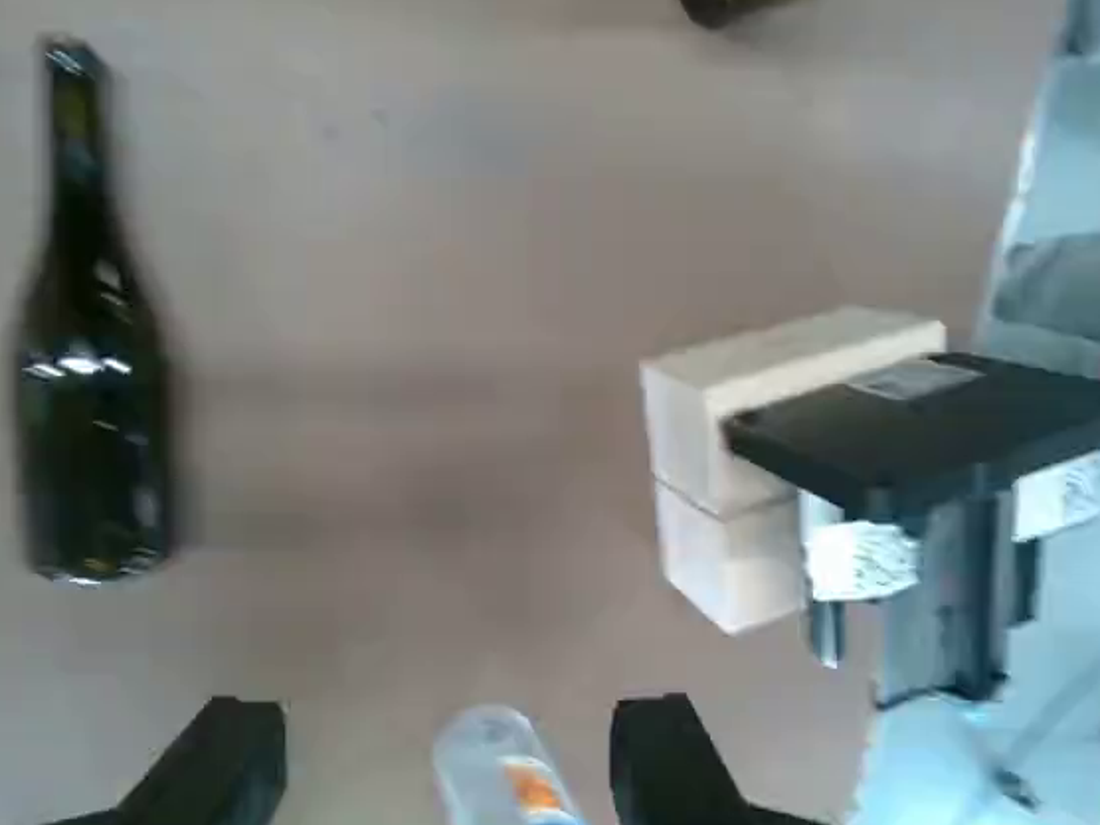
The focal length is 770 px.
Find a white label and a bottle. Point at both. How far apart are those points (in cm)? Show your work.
White label: at (855, 560), depth: about 41.9 cm
Bottle: at (90, 355), depth: about 41.8 cm
Difference across the image: about 43.6 cm
Depth difference = 41.9 - 41.8 = 0.1 cm
Distance = sqrt(difference across the image^2 + depth difference^2) = sqrt(43.6^2 + 0.1^2) = 43.6 cm
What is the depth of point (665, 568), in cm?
66.3
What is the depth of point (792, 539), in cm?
57.0
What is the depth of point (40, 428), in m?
0.417
